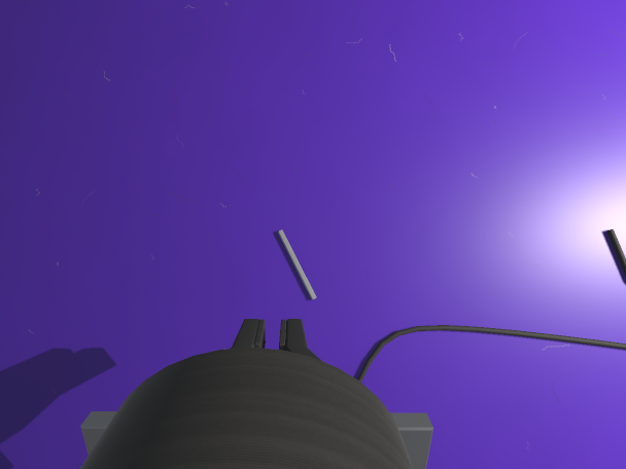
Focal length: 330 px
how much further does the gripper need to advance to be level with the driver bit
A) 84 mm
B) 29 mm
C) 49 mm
A) 84 mm
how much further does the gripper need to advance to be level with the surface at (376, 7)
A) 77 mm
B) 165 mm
B) 165 mm
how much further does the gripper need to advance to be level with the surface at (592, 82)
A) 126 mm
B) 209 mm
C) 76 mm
A) 126 mm
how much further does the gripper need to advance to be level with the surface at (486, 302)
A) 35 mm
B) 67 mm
B) 67 mm
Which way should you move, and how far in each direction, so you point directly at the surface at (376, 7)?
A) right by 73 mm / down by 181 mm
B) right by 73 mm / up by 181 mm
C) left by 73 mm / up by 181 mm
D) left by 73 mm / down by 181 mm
B) right by 73 mm / up by 181 mm
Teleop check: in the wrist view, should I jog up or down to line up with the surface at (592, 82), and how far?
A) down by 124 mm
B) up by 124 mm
B) up by 124 mm
